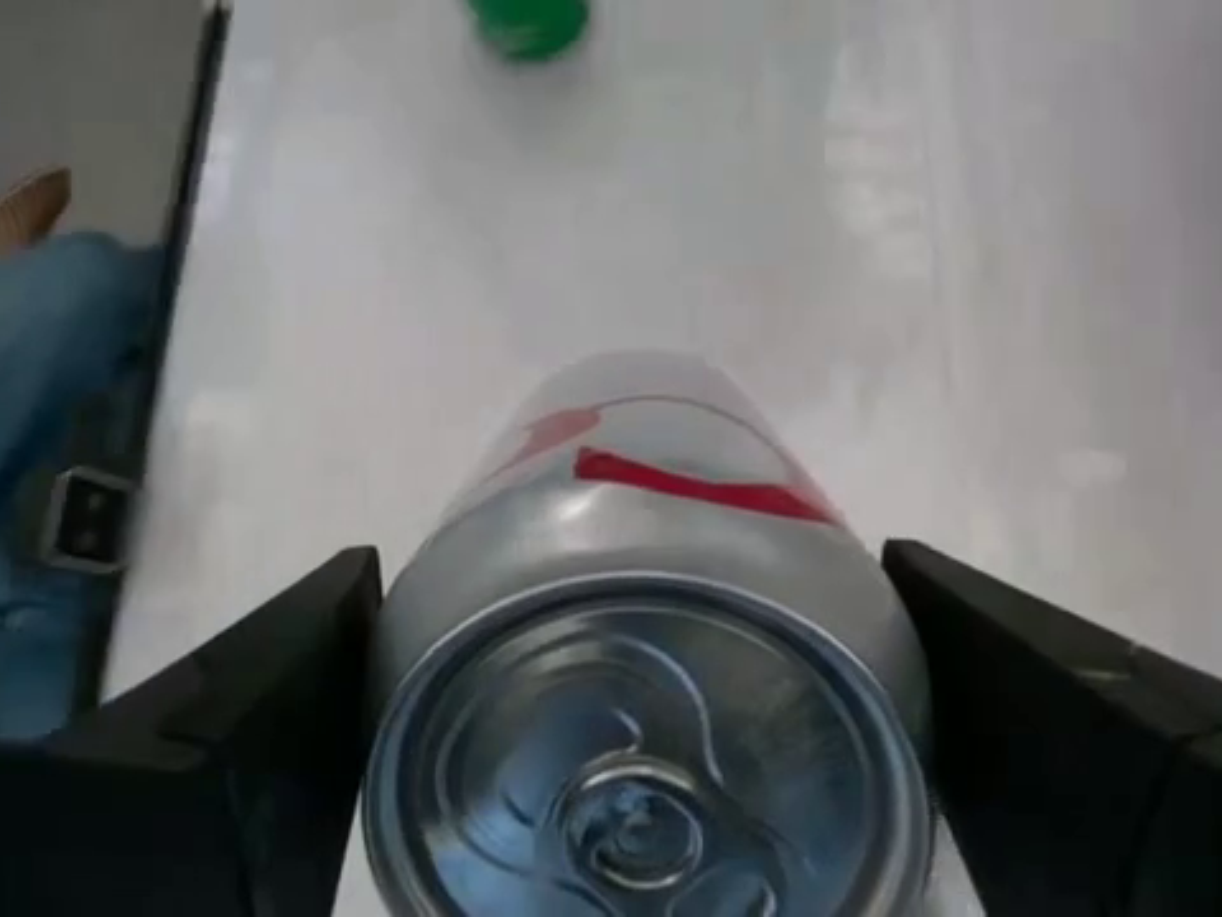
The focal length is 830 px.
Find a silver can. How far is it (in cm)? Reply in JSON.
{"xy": [653, 676], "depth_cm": 7.8}
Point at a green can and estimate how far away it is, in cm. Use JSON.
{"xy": [546, 36], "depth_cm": 42.1}
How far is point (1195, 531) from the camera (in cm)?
32.0
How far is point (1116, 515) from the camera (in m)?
0.33
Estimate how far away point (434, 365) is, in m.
0.41
